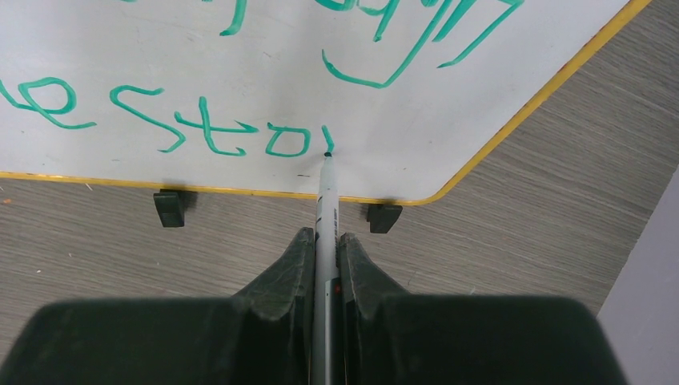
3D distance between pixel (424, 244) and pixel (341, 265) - 18.7 centimeters.
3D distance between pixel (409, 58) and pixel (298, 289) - 9.3 centimeters.
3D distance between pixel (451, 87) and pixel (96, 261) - 25.4 centimeters.
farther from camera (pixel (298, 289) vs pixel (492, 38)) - Pixel (492, 38).
